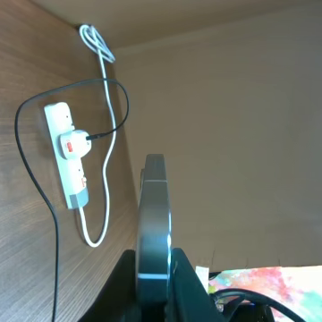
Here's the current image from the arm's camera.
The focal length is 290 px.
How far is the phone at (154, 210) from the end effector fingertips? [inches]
1.1

